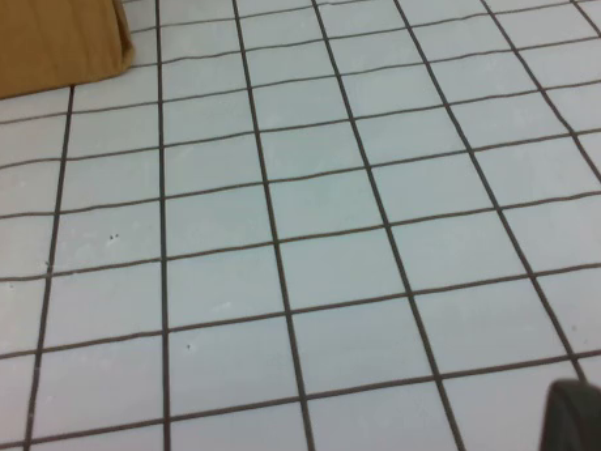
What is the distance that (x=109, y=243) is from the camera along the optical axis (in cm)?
35.0

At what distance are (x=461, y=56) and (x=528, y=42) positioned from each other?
0.131ft

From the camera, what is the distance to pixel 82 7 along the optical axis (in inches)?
16.06

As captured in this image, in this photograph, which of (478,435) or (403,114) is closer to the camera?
(478,435)

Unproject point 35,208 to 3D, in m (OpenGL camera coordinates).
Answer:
(-0.124, 0.008, -0.370)

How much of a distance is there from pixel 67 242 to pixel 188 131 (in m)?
0.09

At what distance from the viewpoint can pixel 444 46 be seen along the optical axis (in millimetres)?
453

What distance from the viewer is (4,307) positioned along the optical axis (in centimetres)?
32.5

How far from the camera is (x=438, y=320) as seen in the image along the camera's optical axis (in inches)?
12.24

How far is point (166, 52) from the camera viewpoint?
0.46 metres

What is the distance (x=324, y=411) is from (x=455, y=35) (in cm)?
26.2

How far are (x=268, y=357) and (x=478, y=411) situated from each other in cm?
7.9

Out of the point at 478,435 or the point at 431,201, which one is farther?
the point at 431,201

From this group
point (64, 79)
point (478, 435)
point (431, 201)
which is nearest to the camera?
point (478, 435)

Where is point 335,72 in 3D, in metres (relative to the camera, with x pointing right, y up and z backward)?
(0.019, 0.085, -0.440)

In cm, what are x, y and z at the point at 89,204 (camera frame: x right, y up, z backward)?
(-9.9, 1.0, -36.9)

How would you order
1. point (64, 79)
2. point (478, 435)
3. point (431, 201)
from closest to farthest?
point (478, 435) < point (431, 201) < point (64, 79)

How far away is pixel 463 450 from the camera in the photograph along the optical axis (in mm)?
271

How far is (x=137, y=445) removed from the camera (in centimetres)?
27.7

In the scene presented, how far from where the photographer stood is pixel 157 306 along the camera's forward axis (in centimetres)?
32.3

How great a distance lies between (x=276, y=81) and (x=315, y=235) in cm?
12.3

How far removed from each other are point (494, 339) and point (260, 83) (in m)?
0.20
